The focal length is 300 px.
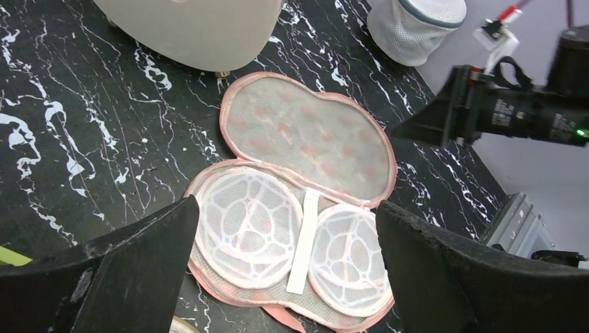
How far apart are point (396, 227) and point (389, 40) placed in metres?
0.57

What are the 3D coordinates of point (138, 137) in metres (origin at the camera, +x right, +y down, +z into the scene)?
(-0.187, -0.040, 0.370)

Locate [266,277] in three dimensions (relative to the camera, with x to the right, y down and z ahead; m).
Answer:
(-0.028, 0.130, 0.362)

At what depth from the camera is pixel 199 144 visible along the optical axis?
1.315 feet

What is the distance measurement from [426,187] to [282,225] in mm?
317

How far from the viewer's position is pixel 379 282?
16.65 inches

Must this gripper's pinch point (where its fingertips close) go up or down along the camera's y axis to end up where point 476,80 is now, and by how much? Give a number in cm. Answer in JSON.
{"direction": "up", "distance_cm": 11.9}

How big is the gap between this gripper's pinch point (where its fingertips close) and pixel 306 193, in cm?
27.7

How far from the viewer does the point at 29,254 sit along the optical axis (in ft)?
0.94

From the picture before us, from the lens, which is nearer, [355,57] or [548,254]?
[548,254]

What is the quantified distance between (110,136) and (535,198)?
845 mm

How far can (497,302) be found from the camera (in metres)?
0.06

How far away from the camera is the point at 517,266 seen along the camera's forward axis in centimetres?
6.5

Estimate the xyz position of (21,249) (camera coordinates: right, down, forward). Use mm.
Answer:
(-258, 77, 286)

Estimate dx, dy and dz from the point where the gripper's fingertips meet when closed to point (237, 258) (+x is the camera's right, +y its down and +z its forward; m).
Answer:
(-0.060, 0.088, 0.211)

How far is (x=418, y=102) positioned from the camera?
2.122 feet

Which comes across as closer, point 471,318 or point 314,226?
point 471,318

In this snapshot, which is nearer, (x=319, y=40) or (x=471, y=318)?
(x=471, y=318)

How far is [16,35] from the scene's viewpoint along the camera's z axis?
13.78 inches

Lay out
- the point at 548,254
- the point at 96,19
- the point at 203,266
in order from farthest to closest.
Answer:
1. the point at 548,254
2. the point at 96,19
3. the point at 203,266

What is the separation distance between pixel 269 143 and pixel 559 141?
339mm

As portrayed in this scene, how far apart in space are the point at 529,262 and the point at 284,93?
45.0 cm

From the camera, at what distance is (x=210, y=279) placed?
0.32 metres

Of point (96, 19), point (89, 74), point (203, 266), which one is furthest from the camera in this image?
point (96, 19)

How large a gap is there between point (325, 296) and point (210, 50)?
1.135 ft

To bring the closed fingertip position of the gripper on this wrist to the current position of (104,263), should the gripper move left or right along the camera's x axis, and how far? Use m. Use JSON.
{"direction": "left", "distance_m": 0.045}

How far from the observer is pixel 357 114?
54.9 centimetres
